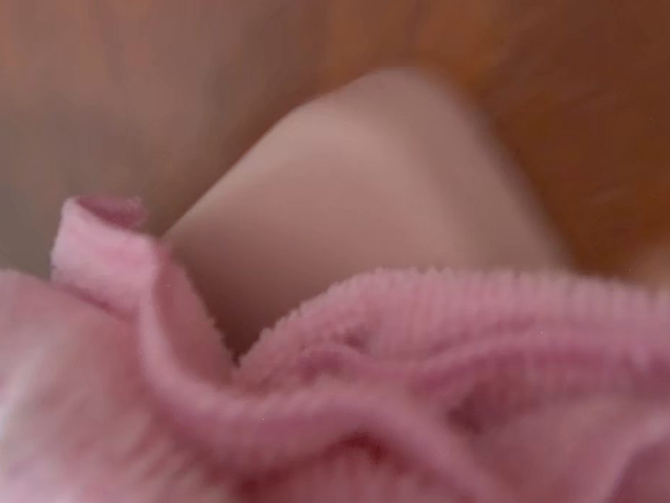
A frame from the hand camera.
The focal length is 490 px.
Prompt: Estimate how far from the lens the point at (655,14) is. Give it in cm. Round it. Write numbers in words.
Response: Six centimetres

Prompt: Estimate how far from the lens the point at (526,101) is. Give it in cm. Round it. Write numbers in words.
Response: Eight centimetres

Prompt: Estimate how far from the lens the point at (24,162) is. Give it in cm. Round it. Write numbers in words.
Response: Seventeen centimetres

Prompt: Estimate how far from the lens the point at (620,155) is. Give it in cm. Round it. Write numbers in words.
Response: Seven centimetres

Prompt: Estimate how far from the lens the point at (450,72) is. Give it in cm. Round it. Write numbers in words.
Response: Eight centimetres

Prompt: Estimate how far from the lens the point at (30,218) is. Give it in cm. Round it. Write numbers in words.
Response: Nineteen centimetres

